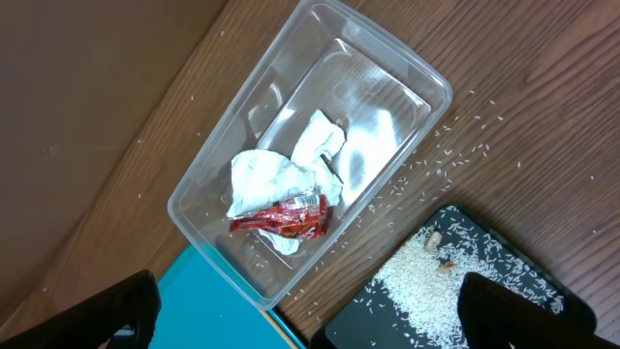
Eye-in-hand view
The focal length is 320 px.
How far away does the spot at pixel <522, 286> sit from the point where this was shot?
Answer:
About 354 mm.
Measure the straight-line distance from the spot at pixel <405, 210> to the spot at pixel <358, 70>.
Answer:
About 189 mm.
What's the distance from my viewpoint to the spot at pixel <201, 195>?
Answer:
About 424 mm.
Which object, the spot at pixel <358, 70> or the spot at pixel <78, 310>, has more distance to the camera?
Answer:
The spot at pixel <358, 70>.
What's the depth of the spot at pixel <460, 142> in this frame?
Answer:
About 371 mm.
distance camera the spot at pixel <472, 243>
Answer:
About 369 mm.
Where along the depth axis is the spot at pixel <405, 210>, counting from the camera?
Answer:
About 397 mm.
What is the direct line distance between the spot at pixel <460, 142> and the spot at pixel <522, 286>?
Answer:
About 178 mm.
